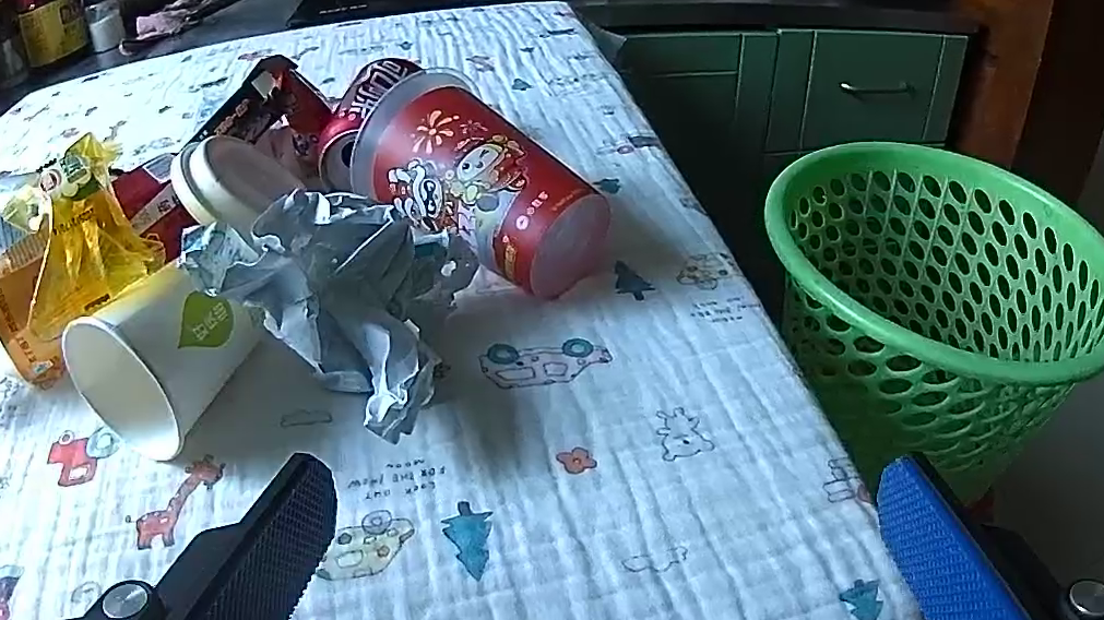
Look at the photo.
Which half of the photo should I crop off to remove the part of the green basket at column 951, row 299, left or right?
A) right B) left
A) right
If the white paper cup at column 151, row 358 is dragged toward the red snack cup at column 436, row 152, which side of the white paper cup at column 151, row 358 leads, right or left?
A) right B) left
A) right
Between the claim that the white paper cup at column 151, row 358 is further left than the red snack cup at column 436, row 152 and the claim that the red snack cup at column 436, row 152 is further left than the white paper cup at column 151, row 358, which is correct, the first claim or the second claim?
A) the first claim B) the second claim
A) the first claim
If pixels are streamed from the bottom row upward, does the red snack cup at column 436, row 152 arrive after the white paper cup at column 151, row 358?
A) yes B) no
A) yes
